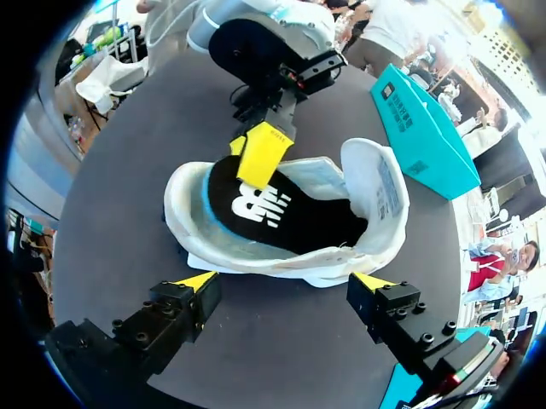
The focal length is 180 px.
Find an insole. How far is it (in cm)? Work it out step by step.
Pixel: (277, 216)
Endpoints: (269, 244), (294, 183)
Size in the image = sqrt((294 - 269)^2 + (244 - 183)^2) = 66 px
Real size ≈ 5.3 cm
Depth = focal length * real size / size in the image = 180 * 5.3 / 66 = 14.5 cm
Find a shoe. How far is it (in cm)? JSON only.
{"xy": [310, 213], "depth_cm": 14.8}
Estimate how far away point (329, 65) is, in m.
0.099
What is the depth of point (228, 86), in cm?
29.7
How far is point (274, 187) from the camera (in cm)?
13.4
